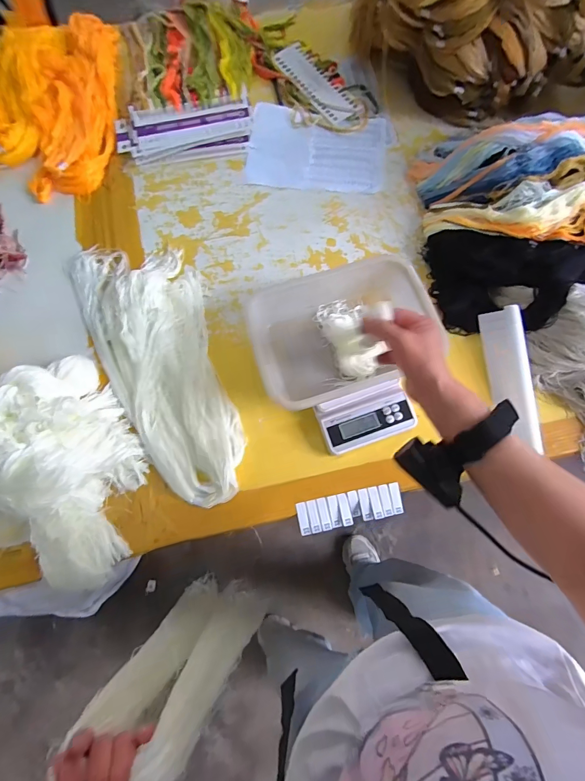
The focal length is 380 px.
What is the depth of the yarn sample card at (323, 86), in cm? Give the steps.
Edges: (285, 47), (355, 122)
Physical span ≈ 23.4 cm
Span in the image = sqrt((355 - 285)^2 + (122 - 47)^2) = 103 px
Distance = focal length * physical span / span in the image = 380 * 23.4 / 103 = 86.3 cm
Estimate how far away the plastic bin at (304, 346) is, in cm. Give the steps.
Edges: (255, 361), (432, 301)
Physical span ≈ 29.8 cm
Span in the image = sqrt((432 - 255)^2 + (361 - 301)^2) = 187 px
Distance = focal length * physical span / span in the image = 380 * 29.8 / 187 = 60.6 cm
